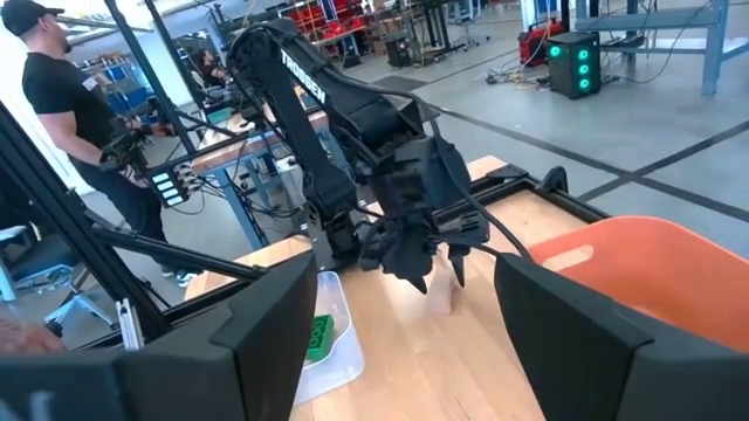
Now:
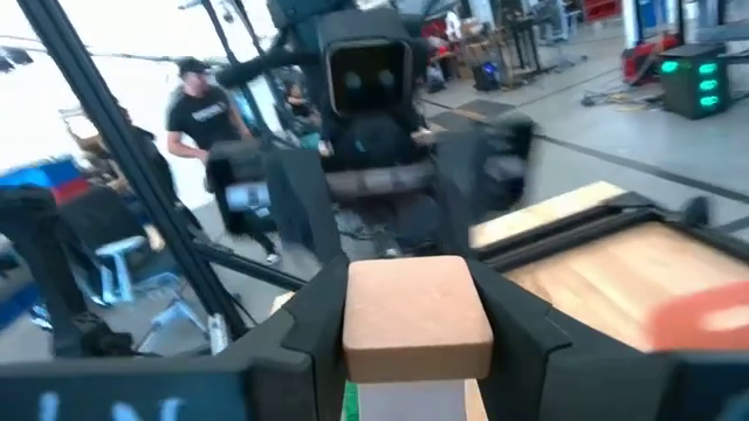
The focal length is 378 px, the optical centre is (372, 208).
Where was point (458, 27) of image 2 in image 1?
[371, 1]
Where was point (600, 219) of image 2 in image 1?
[486, 189]
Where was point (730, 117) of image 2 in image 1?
[601, 98]
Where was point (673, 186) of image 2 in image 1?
[555, 158]
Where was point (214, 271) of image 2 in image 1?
[119, 257]
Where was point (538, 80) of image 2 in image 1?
[448, 57]
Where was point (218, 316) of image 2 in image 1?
[126, 301]
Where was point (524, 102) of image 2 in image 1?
[435, 79]
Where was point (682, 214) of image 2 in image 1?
[546, 182]
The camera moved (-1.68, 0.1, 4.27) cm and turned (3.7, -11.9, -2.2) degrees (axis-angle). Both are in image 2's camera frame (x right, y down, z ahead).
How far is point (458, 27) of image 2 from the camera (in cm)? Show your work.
Match in image 1: (371, 1)
Lens distortion: small
With the camera's turn undone = (371, 1) rotated by (-3.7, 11.9, 2.2) degrees = (457, 29)
Parallax in y = 29 - 27 = 2 px, too small to triangulate
Estimated depth ≈ 538.2 cm
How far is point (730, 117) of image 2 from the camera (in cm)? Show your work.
Match in image 1: (601, 98)
Lens distortion: small
With the camera's turn undone = (601, 98) rotated by (-3.7, 11.9, 2.2) degrees = (725, 120)
Parallax in x = 725 - 730 = -5 px, too small to triangulate
Estimated depth ≈ 260.3 cm
